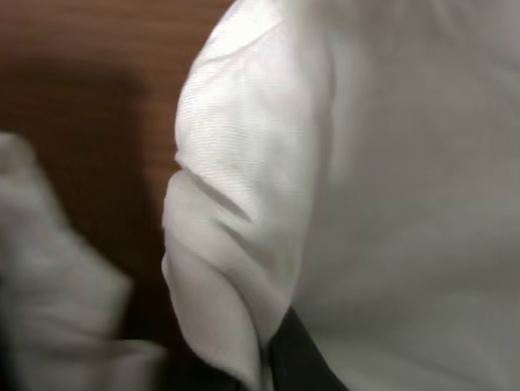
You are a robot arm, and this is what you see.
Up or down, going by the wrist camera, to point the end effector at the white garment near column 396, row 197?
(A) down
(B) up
B
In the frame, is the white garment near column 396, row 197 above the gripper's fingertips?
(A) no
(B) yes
B
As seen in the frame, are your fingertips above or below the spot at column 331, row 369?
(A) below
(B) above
B
